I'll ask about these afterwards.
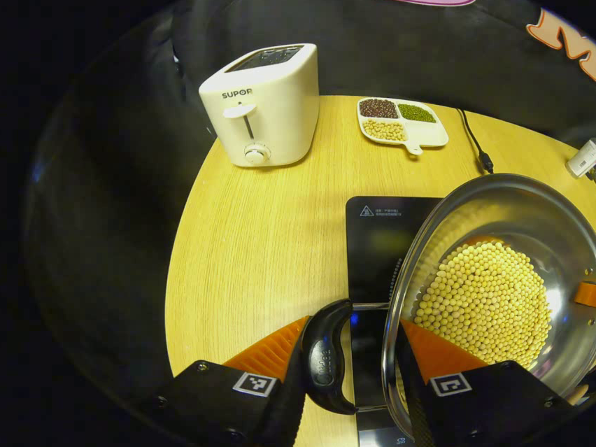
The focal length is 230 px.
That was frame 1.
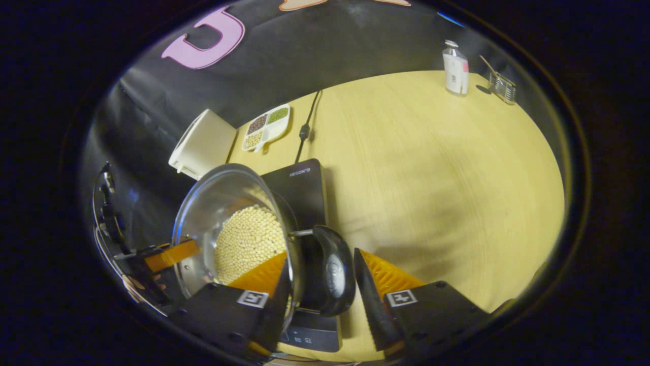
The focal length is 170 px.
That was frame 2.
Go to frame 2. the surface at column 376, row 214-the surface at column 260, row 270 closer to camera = surface at column 260, row 270
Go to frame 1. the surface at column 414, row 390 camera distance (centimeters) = 5.5
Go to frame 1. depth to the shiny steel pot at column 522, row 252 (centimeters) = 13.4
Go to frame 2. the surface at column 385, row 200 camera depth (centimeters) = 22.9
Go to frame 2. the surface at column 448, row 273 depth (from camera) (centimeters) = 14.3
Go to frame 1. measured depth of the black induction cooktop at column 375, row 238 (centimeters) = 21.9
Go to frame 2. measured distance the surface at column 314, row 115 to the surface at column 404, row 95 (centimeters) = 23.5
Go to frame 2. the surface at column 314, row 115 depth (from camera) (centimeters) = 37.2
